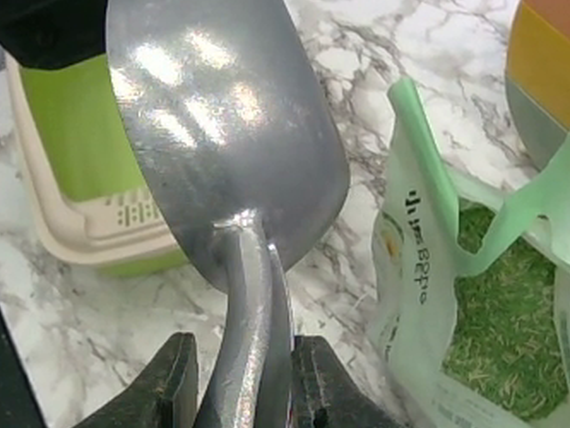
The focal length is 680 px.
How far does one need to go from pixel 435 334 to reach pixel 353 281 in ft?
0.907

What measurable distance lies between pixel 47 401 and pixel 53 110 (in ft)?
1.124

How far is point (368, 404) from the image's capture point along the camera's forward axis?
9.9cm

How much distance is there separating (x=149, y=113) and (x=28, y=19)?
132mm

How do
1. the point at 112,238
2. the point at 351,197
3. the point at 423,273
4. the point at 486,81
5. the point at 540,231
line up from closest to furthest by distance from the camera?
the point at 540,231
the point at 423,273
the point at 112,238
the point at 351,197
the point at 486,81

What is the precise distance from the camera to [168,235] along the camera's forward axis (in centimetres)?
58.5

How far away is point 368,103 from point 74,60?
52.7 cm

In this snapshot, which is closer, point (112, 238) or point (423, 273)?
point (423, 273)

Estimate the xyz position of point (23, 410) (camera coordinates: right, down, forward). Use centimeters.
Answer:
(-24.3, 18.1, 60.8)

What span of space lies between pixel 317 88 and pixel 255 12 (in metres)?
0.022

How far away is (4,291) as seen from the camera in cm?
68.4

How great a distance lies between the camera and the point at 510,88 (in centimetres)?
61.9

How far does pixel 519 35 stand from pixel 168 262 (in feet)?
1.214

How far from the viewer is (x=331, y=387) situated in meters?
0.107

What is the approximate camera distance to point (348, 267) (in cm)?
64.2

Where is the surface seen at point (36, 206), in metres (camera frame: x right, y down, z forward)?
(-0.229, -0.007, 0.620)

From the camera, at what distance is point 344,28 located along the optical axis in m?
0.822

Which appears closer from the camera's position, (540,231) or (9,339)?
(540,231)

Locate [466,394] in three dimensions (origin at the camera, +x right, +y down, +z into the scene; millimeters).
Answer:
(121, 120, 443)

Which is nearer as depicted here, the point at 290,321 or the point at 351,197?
the point at 290,321

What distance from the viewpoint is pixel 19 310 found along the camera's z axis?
66.9 centimetres

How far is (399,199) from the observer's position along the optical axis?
16.21 inches

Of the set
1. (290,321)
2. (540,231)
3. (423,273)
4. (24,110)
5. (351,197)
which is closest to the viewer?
(290,321)
